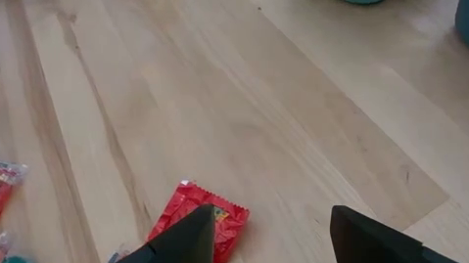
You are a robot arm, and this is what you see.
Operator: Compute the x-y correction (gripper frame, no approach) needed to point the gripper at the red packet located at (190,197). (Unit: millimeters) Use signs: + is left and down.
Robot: [+52, +53]
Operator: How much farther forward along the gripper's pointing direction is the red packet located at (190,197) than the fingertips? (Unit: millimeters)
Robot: 117
